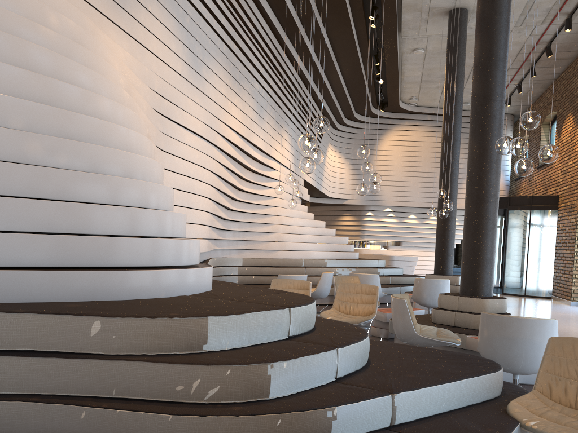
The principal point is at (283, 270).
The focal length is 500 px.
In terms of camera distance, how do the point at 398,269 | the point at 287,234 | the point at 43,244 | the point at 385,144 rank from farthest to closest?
the point at 385,144, the point at 398,269, the point at 287,234, the point at 43,244

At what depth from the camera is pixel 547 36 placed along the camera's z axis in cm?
1128

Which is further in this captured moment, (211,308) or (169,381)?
(211,308)

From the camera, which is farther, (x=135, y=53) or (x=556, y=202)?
(x=556, y=202)

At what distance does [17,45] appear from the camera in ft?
9.01

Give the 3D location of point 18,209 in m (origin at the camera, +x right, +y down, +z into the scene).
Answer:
(-1.35, -0.31, 2.54)

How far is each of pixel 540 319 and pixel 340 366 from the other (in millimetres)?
2055

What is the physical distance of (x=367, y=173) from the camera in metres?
6.86

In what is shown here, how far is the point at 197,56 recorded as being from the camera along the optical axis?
5.94 metres

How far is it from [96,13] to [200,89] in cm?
214

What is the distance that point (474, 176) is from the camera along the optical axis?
5.81 metres

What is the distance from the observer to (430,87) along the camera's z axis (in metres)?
15.2

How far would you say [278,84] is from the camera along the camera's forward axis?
31.9 ft

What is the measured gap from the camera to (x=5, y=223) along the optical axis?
2507 mm

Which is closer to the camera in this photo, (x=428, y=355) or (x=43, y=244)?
(x=43, y=244)

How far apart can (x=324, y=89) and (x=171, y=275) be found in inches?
461

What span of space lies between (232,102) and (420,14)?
539cm

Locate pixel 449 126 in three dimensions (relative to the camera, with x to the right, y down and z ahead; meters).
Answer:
(3.33, -2.88, 9.97)

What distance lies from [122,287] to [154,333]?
0.60 meters

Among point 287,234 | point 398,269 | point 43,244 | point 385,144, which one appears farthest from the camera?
point 385,144

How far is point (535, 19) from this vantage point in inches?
412

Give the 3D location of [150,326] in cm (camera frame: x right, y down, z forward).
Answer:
(-59, 25, 221)

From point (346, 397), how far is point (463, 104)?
16.7 m
